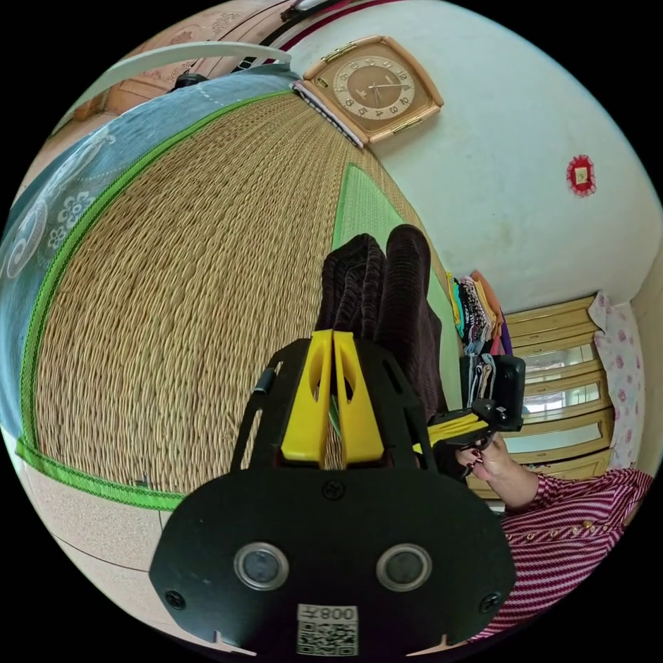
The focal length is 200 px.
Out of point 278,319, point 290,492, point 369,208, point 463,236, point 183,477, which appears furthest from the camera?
point 463,236

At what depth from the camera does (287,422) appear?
0.228 ft

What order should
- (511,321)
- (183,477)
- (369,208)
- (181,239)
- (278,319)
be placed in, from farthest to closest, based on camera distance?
(511,321) → (369,208) → (278,319) → (181,239) → (183,477)

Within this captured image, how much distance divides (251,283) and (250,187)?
13.1 cm

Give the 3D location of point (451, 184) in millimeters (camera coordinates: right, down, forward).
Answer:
(543, -683, 668)

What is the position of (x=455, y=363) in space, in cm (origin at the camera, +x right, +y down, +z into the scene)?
(65.8, 16.4, 92.0)

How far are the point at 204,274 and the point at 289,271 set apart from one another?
0.095m

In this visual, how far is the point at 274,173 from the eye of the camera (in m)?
0.224

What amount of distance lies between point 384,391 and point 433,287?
0.819m

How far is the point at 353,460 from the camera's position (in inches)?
2.32

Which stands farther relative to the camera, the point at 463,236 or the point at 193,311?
the point at 463,236

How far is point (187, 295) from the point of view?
0.422 ft

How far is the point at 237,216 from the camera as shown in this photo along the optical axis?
174 millimetres

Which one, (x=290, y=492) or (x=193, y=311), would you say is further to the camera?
(x=193, y=311)

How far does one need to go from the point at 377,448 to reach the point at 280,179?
0.321m

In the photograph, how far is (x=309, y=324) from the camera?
0.222 metres

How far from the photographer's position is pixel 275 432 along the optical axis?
0.066 m

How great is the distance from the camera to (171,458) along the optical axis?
0.299 feet

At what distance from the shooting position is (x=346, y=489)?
45mm

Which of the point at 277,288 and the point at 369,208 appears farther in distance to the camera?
the point at 369,208

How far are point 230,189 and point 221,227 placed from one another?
0.189 feet

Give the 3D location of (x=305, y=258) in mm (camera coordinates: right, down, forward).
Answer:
(-33, -91, 237)

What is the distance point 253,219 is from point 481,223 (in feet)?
3.889
